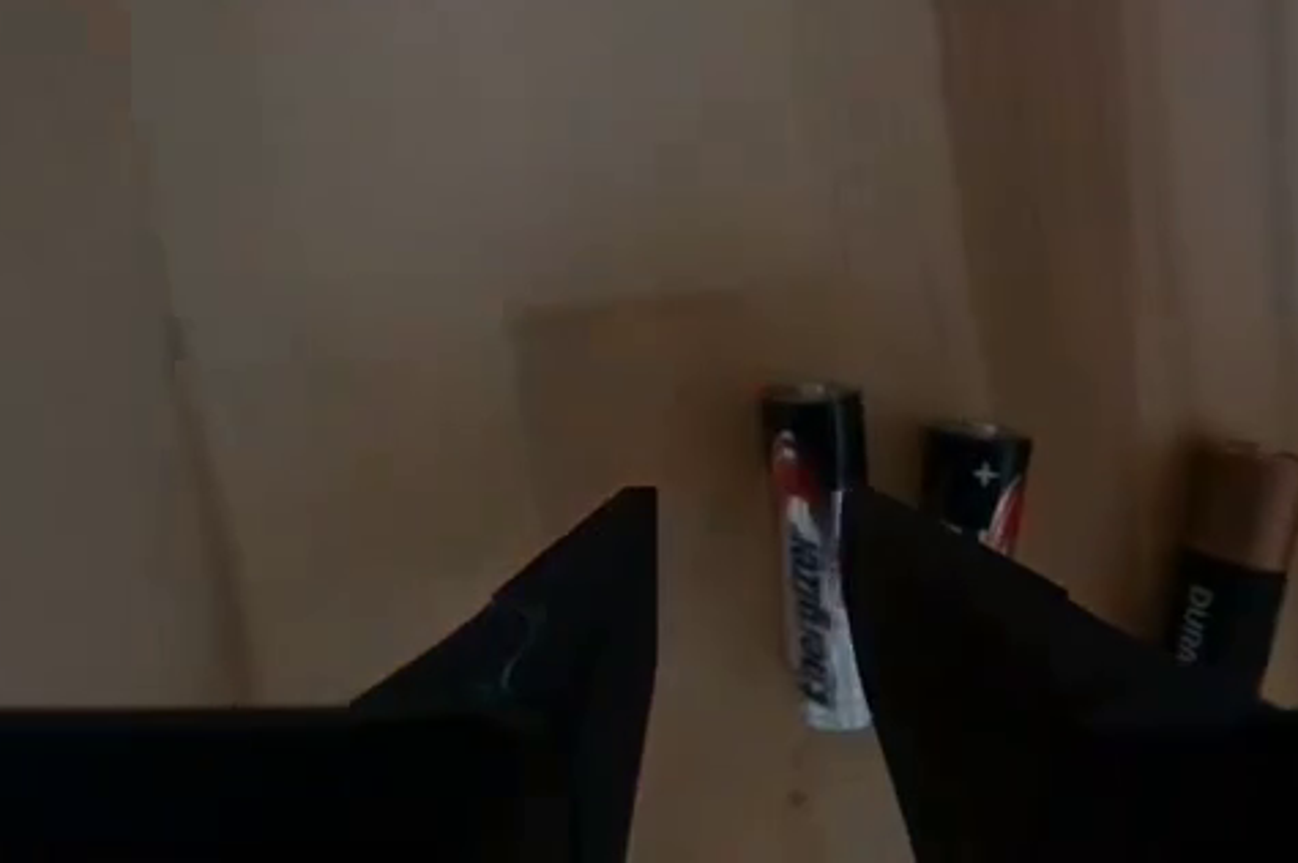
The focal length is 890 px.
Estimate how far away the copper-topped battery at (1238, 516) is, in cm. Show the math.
True size ≈ 1.7 cm
Opposite edges: (1226, 562), (1258, 448)
Apparent size = √((1258 - 1226)² + (562 - 448)²) = 118 px
Distance from the camera = focal length × true size / apparent size = 890 × 1.7 / 118 = 12.8 cm
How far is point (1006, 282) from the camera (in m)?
0.13
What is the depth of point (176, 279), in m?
0.12
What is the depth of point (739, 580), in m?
0.14
